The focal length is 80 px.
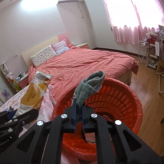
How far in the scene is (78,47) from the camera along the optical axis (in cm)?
196.8

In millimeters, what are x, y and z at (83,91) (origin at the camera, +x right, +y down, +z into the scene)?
(3, 14, 112)

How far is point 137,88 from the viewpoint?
1009mm

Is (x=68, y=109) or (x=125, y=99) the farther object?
(x=125, y=99)

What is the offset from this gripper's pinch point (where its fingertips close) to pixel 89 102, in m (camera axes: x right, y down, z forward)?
(0.041, 0.062, 0.235)

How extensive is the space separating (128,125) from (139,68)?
1691mm

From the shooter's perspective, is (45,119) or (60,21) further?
(60,21)

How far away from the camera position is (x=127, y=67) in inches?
31.39

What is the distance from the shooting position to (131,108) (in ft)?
0.649

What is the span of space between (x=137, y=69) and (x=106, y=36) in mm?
1914

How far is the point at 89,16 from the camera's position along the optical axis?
215.6 centimetres

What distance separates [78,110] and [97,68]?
770 millimetres

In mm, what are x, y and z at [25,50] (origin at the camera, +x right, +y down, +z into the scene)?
(-1607, -914, 1649)

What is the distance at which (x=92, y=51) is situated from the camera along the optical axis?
1402 millimetres

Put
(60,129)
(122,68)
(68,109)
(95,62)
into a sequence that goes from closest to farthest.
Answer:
(60,129) < (68,109) < (122,68) < (95,62)

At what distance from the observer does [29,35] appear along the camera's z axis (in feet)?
5.041

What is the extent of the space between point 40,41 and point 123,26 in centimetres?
241.5

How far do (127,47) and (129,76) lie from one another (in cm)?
144.4

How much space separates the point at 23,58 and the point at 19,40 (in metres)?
0.598

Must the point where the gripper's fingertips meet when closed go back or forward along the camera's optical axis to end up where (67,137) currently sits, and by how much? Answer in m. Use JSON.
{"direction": "forward", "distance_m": 0.054}

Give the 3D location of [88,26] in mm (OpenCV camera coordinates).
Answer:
(273, -2142, 2425)

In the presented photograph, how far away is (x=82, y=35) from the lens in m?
2.462

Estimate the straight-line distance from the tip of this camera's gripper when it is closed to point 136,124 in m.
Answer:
0.153

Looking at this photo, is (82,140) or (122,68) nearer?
(82,140)

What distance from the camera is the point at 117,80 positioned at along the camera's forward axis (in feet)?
0.856

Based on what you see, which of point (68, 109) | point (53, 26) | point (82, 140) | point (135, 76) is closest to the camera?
point (68, 109)

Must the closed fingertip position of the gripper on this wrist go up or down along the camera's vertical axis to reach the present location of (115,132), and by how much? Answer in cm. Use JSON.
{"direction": "down", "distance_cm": 1.7}
